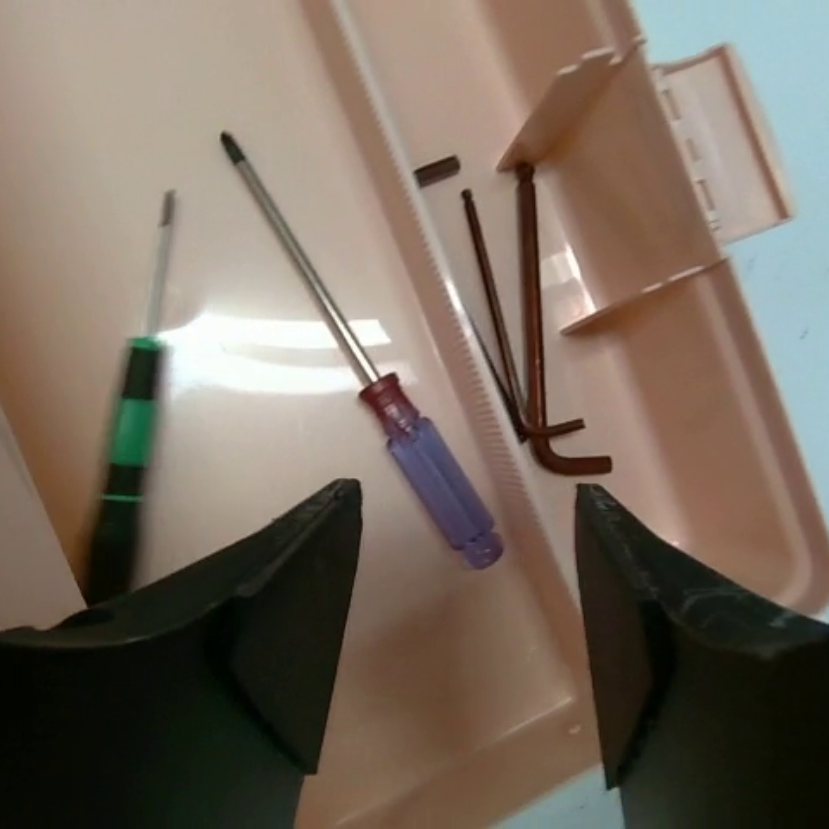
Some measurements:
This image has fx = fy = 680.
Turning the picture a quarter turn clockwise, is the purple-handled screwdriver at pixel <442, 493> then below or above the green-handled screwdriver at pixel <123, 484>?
below

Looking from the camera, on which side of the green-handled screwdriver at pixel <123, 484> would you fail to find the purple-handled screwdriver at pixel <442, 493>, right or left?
left

